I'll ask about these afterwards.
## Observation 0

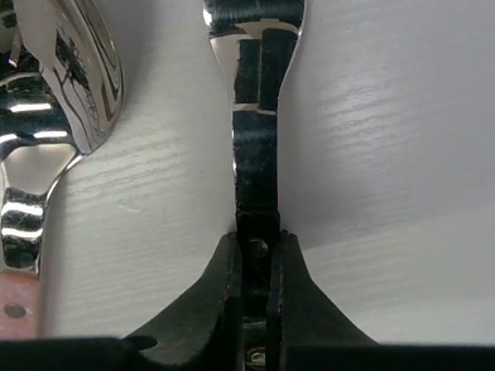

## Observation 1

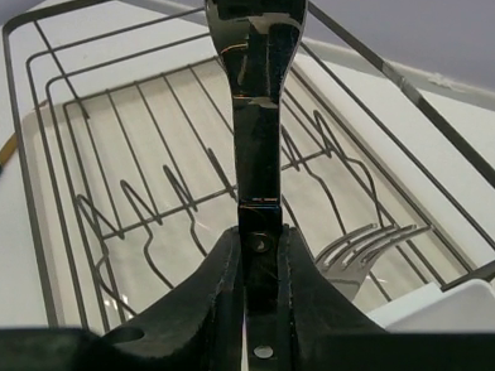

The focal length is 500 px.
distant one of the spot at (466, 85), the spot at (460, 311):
spot at (466, 85)
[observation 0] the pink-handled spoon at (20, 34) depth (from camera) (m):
0.094
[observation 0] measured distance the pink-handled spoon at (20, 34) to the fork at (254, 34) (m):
0.048
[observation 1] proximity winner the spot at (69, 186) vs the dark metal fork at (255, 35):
dark metal fork at (255, 35)
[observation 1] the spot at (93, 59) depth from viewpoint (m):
0.663
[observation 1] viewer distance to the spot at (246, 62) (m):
0.118
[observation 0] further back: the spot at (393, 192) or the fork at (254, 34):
spot at (393, 192)
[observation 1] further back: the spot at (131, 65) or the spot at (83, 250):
spot at (131, 65)
